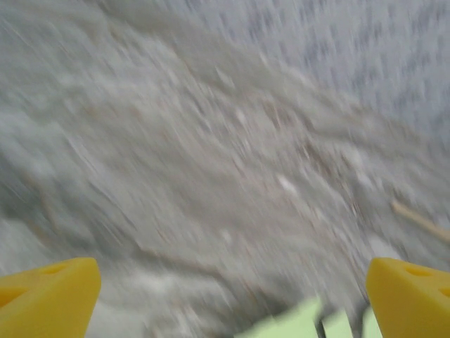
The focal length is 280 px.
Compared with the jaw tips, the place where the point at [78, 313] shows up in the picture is lower.
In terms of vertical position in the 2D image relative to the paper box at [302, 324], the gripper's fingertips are further up.
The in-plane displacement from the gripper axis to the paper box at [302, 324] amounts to 0.067 meters to the right and 0.169 meters down.
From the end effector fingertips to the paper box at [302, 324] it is 0.207 meters.
